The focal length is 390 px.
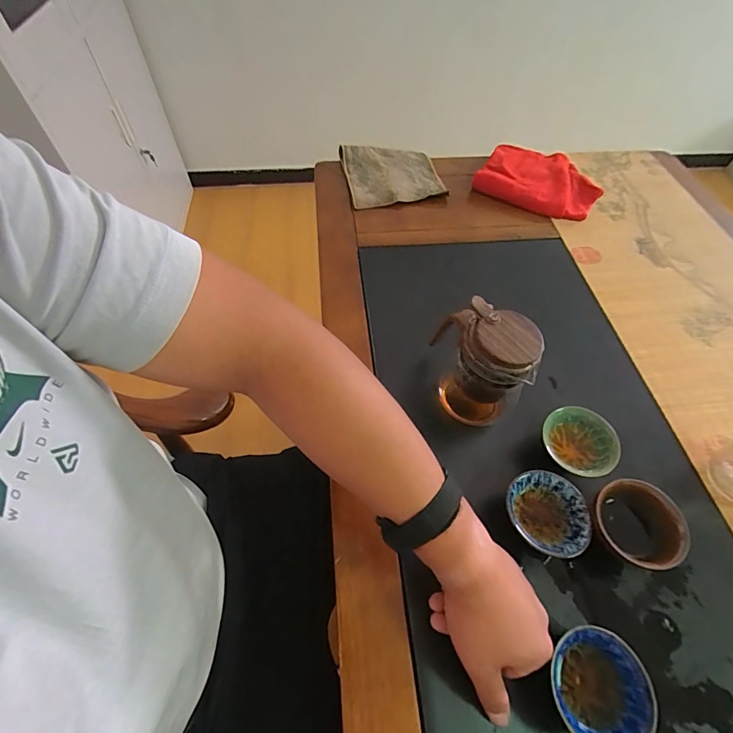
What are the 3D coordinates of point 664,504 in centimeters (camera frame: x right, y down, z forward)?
(29.8, 13.8, 39.2)

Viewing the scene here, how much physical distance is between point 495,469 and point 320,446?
260 mm

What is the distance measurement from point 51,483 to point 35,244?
130mm

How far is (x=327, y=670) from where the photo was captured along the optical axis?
506mm

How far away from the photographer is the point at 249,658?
19.61 inches

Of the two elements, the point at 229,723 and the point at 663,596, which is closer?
the point at 663,596

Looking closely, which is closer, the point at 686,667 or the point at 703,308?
the point at 686,667

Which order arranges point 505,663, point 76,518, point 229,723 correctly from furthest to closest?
point 229,723, point 505,663, point 76,518

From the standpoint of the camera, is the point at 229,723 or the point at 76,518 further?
the point at 229,723

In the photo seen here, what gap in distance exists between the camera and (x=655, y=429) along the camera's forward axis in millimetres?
495

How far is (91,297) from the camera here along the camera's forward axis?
0.219 meters

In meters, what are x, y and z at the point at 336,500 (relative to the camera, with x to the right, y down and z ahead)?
(-0.033, 0.146, 0.429)

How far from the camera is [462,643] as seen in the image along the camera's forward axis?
0.322 metres

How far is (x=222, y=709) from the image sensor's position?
18.14 inches

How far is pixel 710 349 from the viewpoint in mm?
567

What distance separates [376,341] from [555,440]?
0.888ft

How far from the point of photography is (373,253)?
0.677 meters

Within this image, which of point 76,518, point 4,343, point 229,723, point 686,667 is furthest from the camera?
point 229,723

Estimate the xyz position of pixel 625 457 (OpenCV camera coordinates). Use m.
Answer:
(0.328, 0.116, 0.498)

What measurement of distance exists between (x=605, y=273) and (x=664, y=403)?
0.805 feet

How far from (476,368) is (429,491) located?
5.96 inches

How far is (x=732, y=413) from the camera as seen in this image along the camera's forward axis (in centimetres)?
50.7

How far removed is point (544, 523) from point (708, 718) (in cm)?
19.6
